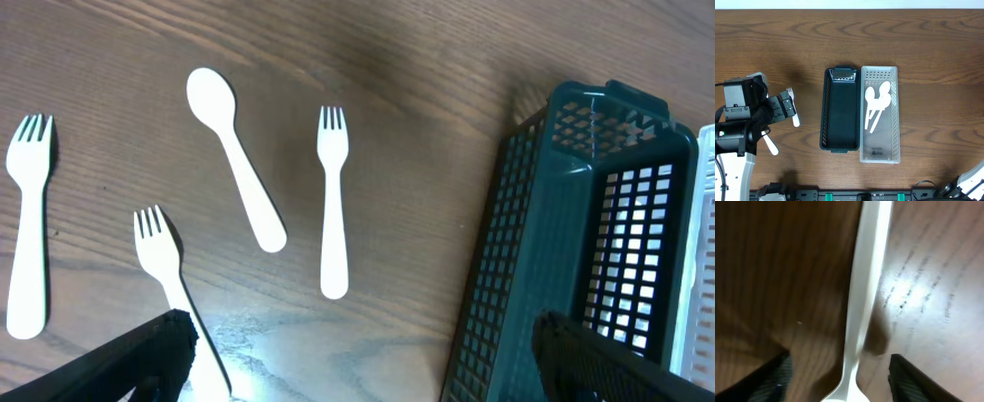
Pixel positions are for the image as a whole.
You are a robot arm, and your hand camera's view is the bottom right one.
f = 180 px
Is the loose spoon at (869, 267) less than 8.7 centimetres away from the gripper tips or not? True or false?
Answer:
true
